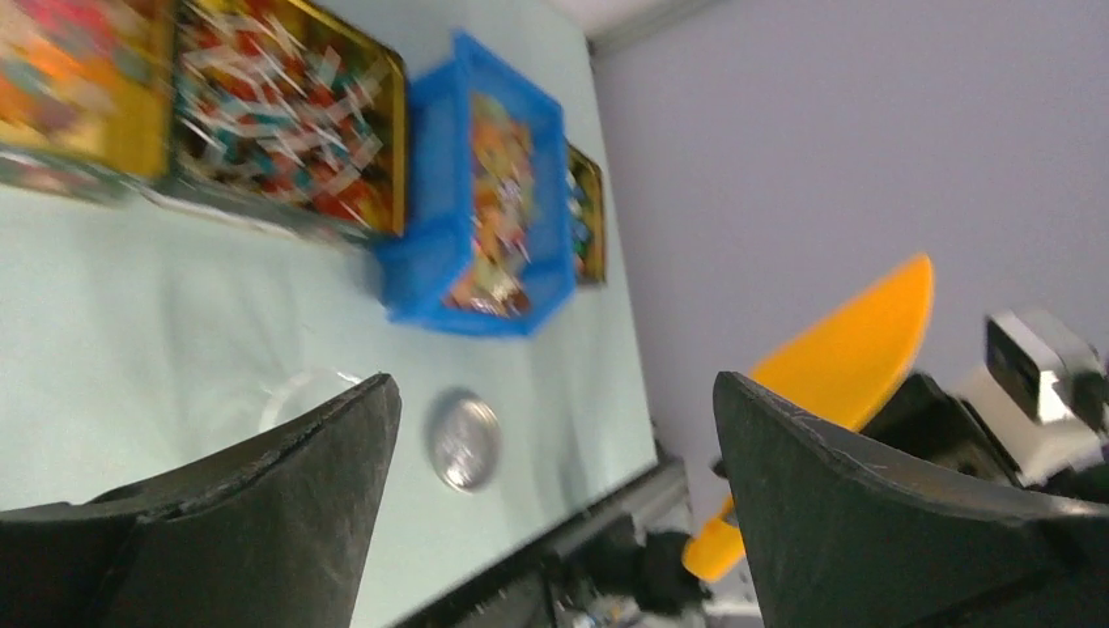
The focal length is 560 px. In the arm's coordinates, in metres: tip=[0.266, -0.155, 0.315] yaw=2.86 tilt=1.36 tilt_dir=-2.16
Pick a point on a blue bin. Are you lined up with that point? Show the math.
Blue bin: pixel (421, 198)
Going straight down, the gripper lands at: (120, 445)
Error right in the picture ≈ 0.153 m
Error up in the picture ≈ 0.211 m
Picture right, in the arm's axes = (cos(yaw), sin(yaw)) = (cos(2.86), sin(2.86)) = (-0.961, 0.278)
Picture up, in the arm's axes = (-sin(yaw), cos(yaw)) = (-0.278, -0.961)
Move = error right × picture right + error up × picture up = 0.153 × (-0.961, 0.278) + 0.211 × (-0.278, -0.961) = (-0.206, -0.160) m
Goal = tip + move = (0.266, -0.155) + (-0.206, -0.160) = (0.060, -0.315) m
Length of the move = √((-0.206)² + (-0.160)²) = 0.261 m
Lined up (within 0.02 m)? 0.261 ≥ 0.02, so no
